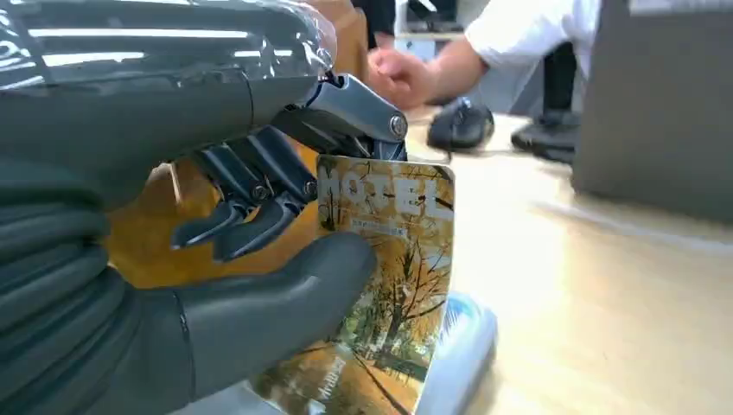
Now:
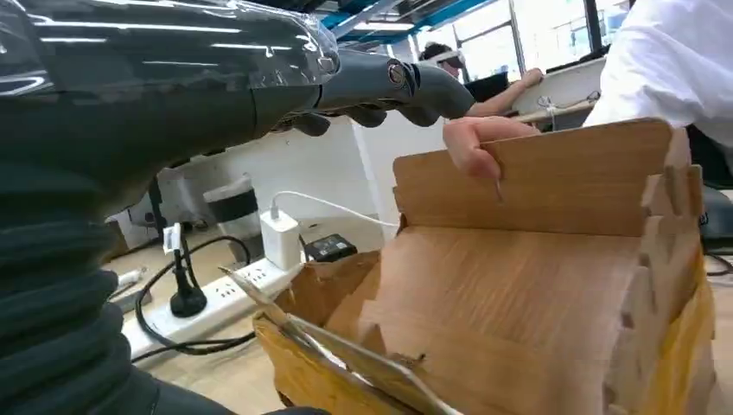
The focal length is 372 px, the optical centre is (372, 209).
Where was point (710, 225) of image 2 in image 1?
[462, 119]
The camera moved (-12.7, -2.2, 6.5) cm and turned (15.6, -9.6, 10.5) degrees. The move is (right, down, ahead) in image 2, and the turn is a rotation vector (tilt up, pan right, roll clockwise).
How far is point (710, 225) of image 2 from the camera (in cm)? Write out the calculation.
In image 1: (462, 119)
Lens distortion: small
Corrected for the turn = (462, 119) rotated by (-15.6, 9.6, -10.5) degrees = (518, 199)
Parallax in x = 518 - 710 = -192 px
Pixels from centre = 518 - 372 = 146 px
Depth = (focal length * move right - pixels from centre * move ahead) / parallax = (372 * (-12.7) - 146 * 6.5) / (-192) = (-4724.4 - 949) / (-192) = -5673.4 / (-192) = 29.5 cm
